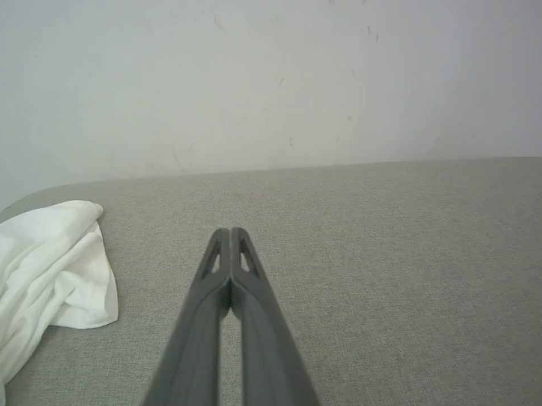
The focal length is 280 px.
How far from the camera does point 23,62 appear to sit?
44.9cm

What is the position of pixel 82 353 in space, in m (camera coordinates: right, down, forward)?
(-0.155, 0.125, 0.213)

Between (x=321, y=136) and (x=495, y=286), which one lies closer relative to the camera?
(x=495, y=286)

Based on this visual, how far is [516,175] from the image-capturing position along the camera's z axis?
481 millimetres

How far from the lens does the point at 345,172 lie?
47.3cm

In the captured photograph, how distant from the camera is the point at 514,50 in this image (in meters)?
0.582

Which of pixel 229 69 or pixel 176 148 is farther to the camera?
pixel 176 148

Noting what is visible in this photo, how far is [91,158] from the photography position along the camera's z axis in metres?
0.578

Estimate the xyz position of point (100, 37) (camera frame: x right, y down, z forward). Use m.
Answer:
(-0.304, -0.297, 0.452)

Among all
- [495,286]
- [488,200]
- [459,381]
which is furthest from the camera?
[488,200]

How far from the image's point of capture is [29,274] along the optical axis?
235 mm

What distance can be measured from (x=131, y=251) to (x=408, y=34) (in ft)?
1.987

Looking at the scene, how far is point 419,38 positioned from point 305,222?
0.457 meters

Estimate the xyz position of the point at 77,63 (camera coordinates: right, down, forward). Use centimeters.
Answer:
(-35.9, -26.1, 46.7)

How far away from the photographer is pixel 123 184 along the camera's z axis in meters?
0.447

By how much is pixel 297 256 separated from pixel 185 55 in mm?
426

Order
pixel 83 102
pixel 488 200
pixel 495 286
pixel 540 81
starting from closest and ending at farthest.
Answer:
1. pixel 495 286
2. pixel 488 200
3. pixel 83 102
4. pixel 540 81

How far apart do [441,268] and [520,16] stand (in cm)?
58.4

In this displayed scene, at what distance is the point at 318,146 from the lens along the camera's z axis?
64.6 centimetres

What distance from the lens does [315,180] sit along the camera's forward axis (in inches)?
17.46

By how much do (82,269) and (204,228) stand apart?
0.136 metres

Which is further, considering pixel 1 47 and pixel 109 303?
pixel 1 47

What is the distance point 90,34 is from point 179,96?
184 mm
